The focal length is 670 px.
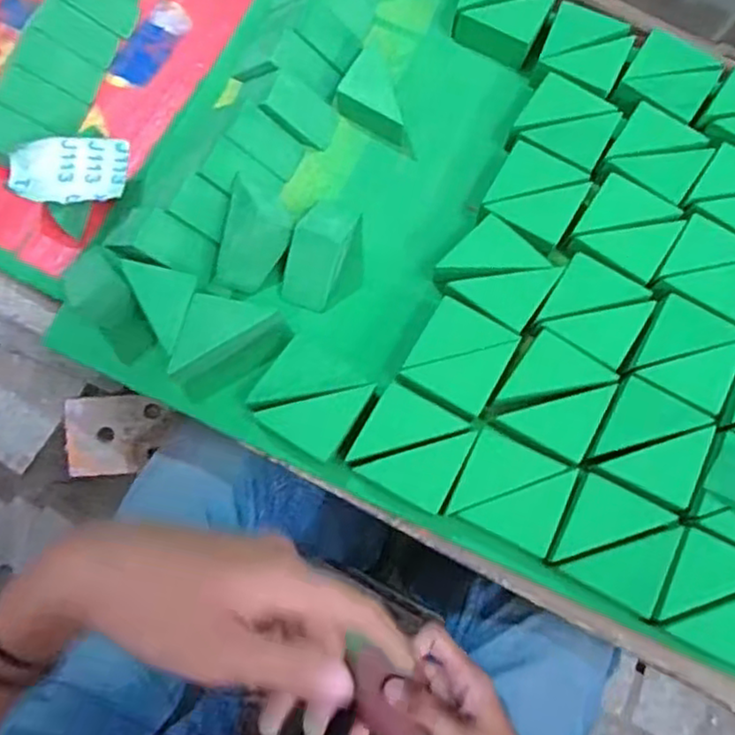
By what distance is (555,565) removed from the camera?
39.1 cm

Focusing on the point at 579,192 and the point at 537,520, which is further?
the point at 579,192

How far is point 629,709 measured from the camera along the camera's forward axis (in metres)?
1.017

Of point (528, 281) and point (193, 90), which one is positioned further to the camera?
point (193, 90)

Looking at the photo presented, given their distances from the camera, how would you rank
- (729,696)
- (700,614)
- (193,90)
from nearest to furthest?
(700,614) → (729,696) → (193,90)

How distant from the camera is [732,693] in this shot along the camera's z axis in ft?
1.417

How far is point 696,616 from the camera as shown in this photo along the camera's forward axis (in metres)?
0.380

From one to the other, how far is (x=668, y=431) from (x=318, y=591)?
0.776 ft

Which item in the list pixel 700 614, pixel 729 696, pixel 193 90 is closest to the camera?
pixel 700 614

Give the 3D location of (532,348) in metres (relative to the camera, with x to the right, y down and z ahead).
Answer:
(0.104, -0.013, 0.418)

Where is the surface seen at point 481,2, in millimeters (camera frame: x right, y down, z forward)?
(85, -273, 473)

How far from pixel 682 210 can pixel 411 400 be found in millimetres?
226

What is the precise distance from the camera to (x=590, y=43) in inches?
18.20

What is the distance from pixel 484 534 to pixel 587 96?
0.304 m

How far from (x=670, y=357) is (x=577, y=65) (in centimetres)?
22.2

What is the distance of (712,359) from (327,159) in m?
0.295

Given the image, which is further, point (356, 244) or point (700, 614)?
point (356, 244)

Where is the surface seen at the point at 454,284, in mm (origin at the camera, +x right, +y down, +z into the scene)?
(57, -54, 430)

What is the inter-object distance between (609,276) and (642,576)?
18.3 centimetres

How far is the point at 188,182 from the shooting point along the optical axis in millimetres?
445

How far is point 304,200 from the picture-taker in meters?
0.470

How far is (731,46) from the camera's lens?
647mm

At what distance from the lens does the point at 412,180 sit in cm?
47.4
